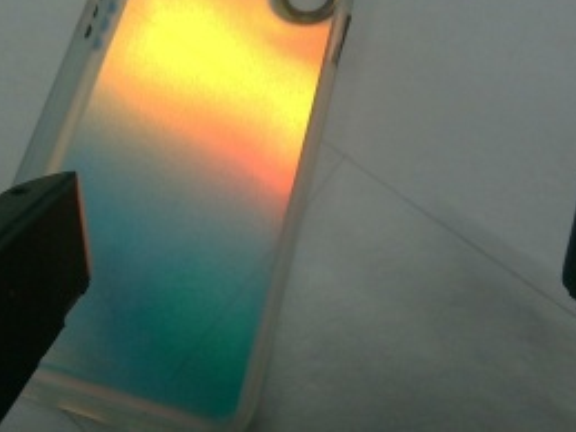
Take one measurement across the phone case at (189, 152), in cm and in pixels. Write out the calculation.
Actual span ≈ 8.0 cm
Edges: (40, 118), (309, 181)
Span in the image = √((309 - 40)² + (181 - 118)²) = 276 px
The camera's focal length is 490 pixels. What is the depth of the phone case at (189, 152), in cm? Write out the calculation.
Depth = focal length · actual span / span in the image = 490 · 8.0 / 276 = 14.2 cm
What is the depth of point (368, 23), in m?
0.139
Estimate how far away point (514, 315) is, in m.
0.115
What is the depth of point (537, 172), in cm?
12.4
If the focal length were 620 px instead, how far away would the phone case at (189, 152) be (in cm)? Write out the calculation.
Depth = focal length · actual span / span in the image = 620 · 8.0 / 276 = 18.0 cm
